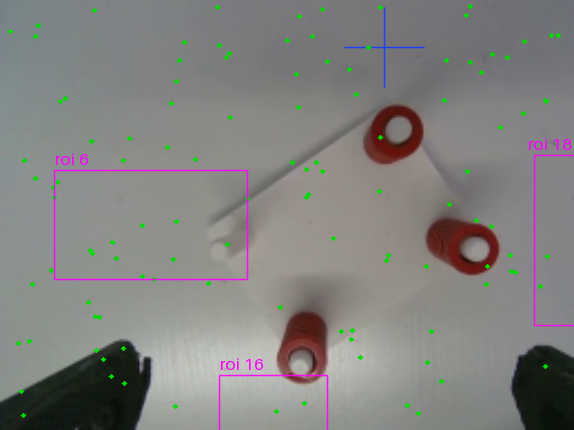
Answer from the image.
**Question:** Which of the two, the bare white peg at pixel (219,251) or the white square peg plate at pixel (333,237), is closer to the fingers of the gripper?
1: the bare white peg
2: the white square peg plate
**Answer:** 1

